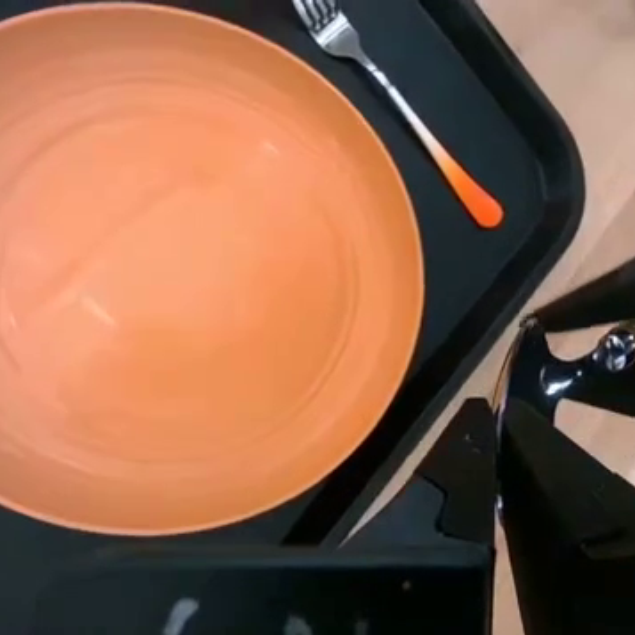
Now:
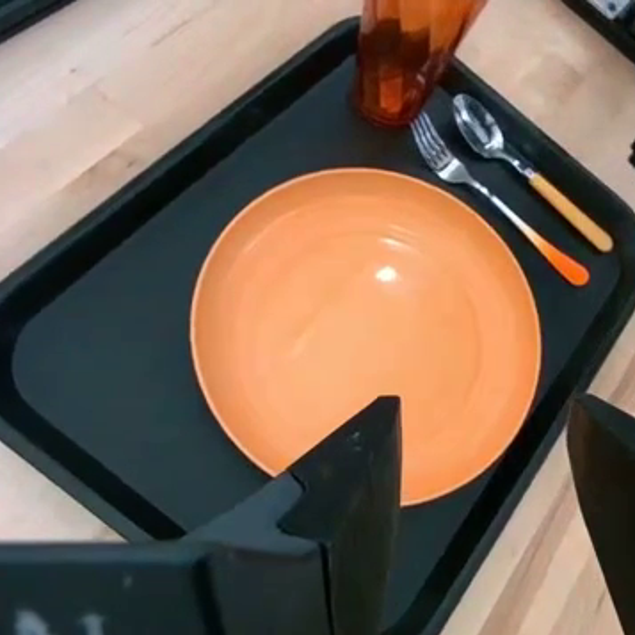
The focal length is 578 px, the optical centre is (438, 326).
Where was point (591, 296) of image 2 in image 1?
[500, 244]
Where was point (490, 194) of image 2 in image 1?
[387, 84]
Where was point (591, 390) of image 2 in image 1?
[480, 367]
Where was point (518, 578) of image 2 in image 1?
hidden
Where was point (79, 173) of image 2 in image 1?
out of view
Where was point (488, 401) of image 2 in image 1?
[339, 382]
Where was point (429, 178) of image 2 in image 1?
[299, 42]
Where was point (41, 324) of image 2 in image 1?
out of view
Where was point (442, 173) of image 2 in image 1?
[319, 36]
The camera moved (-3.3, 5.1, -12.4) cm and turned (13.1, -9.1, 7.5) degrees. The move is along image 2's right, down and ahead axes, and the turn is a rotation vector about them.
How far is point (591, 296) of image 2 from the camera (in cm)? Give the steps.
Match in image 1: (500, 244)
Lens distortion: small
Without the rotation = (500, 244) rotated by (-13.1, 9.1, -7.5) degrees = (592, 363)
Parallax in y = 363 - 296 = 67 px
Pixels from centre = 363 - 326 = 37 px
Depth = (focal length * move down - pixels from centre * move ahead) / parallax = (578 * 5.1 - 37 * (-12.4)) / 67 = (2947.8 - (-458.8)) / 67 = 3406.6 / 67 = 50.8 cm
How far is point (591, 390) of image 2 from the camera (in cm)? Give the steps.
Match in image 1: (480, 367)
Lens distortion: small
Without the rotation = (480, 367) rotated by (-13.1, 9.1, -7.5) degrees = (593, 495)
Parallax in y = 495 - 390 = 105 px
Pixels from centre = 495 - 326 = 169 px
Depth = (focal length * move down - pixels from centre * move ahead) / parallax = (578 * 5.1 - 169 * (-12.4)) / 105 = (2947.8 - (-2095.6)) / 105 = 5043.4 / 105 = 48.0 cm
